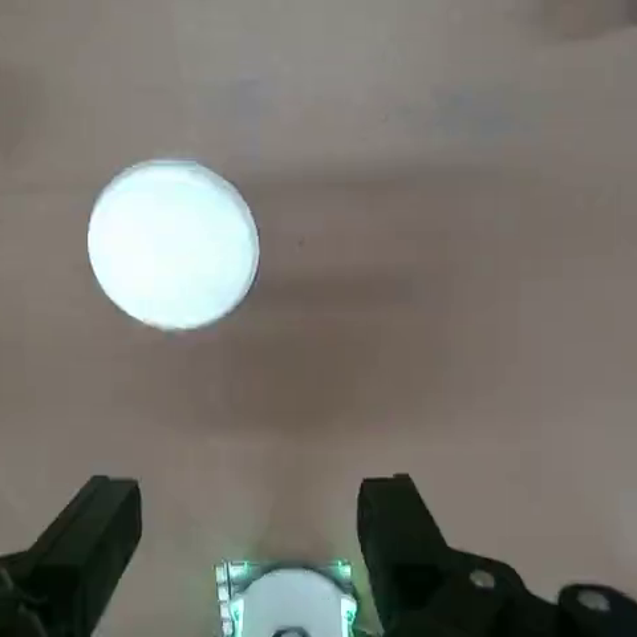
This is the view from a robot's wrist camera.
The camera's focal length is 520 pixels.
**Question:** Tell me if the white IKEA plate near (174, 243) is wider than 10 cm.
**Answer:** yes

